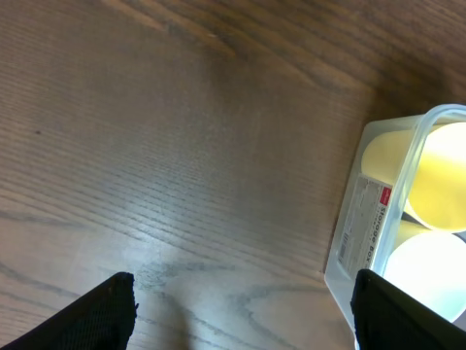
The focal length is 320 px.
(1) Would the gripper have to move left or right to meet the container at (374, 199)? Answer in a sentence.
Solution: Measured against the claw, the container at (374, 199) lies right.
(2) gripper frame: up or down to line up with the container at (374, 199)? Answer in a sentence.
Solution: To aim directly at the container at (374, 199), the end effector must shift, in its own frame, down.
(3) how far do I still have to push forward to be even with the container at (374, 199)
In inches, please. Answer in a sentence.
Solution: The fingertips would draw level with the container at (374, 199) after a forward move of 5.2 inches.
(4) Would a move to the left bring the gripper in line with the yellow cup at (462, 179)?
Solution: nope
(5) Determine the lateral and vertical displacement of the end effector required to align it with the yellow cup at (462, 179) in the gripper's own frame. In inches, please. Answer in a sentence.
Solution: The alignment correction needed for the yellow cup at (462, 179) in the gripper's own frame is 6.7 inches right and 1.3 inches down.
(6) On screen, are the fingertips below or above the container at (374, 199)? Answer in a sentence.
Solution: In the picture, the fingertips are below the container at (374, 199).
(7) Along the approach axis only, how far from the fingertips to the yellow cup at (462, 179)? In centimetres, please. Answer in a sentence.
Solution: The remaining forward travel before the fingers are even with the yellow cup at (462, 179) is 13.9 centimetres.
